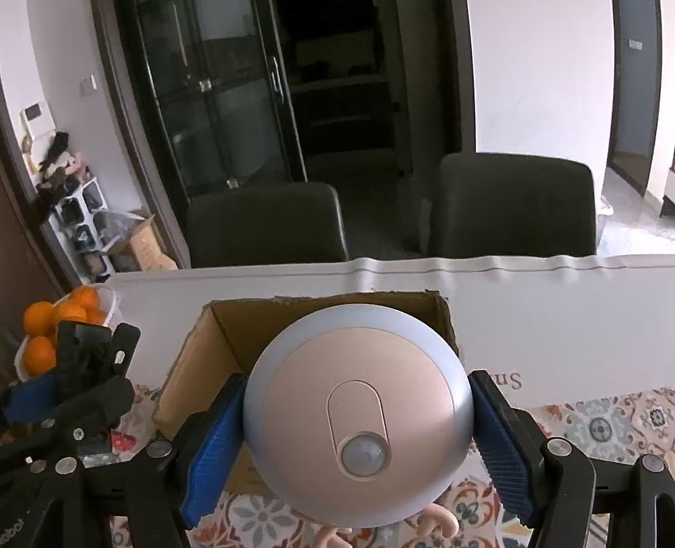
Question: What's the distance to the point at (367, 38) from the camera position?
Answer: 100.5 inches

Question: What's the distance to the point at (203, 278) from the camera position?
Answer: 26.5 inches

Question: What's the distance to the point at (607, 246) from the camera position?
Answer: 64.7 inches

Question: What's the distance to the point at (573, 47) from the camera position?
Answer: 34.7 inches

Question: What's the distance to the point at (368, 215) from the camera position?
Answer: 88.6 inches

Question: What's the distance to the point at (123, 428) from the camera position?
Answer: 13.6 inches

